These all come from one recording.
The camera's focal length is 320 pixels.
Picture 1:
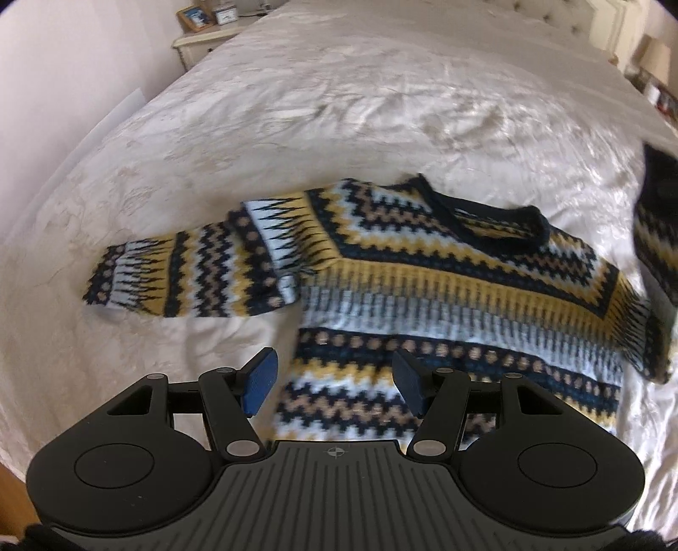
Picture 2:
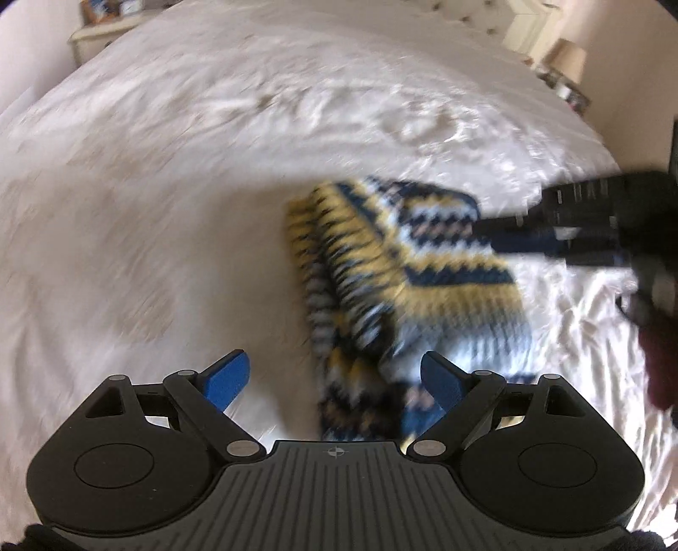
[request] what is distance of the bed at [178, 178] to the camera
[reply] 28.5 centimeters
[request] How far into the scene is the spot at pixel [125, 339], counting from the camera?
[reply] 19.8 centimeters
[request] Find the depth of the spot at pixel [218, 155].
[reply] 31.5 centimeters
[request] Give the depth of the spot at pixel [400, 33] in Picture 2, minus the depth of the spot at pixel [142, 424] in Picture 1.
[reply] 74.0 centimeters
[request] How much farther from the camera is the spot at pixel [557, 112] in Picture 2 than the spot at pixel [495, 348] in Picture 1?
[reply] 56.1 centimeters
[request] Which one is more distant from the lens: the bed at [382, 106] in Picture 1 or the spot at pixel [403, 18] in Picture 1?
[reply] the spot at pixel [403, 18] in Picture 1
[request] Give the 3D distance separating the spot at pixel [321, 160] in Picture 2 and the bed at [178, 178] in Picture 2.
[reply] 16.2 centimeters
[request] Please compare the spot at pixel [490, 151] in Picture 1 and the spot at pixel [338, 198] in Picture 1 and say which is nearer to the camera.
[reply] the spot at pixel [338, 198] in Picture 1
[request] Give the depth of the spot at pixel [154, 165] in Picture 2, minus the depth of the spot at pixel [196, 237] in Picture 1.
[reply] -7.6 centimeters
